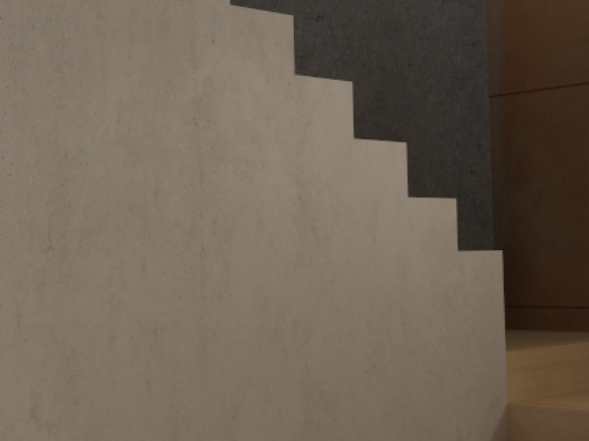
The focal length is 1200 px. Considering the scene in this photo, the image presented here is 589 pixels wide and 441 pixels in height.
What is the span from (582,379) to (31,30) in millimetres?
2604

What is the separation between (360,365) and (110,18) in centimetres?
134

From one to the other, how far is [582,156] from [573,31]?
1.81ft

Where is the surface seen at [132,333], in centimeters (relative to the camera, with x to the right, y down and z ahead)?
(-42, 29, 316)

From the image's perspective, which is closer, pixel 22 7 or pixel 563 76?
pixel 22 7

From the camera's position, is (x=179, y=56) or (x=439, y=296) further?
(x=439, y=296)

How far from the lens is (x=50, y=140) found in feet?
9.88

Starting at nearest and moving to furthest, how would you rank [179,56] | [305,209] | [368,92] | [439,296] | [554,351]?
[179,56], [305,209], [439,296], [554,351], [368,92]

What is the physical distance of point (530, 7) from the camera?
538 cm

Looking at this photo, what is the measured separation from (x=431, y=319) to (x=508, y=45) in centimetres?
195

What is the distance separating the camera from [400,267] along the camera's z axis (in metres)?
3.89

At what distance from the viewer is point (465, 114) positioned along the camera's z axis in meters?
5.43

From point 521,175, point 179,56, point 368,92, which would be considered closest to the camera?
point 179,56

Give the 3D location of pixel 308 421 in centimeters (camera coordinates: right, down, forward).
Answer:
(4, 59, 358)

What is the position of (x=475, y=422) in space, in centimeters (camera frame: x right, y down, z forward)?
(62, 69, 413)

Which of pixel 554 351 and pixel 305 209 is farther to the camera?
pixel 554 351

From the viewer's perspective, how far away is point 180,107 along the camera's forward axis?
330cm

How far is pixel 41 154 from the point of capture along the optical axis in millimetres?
2992

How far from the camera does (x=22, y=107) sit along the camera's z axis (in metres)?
2.96

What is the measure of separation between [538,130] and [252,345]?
7.83 ft

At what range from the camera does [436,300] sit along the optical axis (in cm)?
401

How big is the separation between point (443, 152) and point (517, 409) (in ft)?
4.81

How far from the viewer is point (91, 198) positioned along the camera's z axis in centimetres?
309
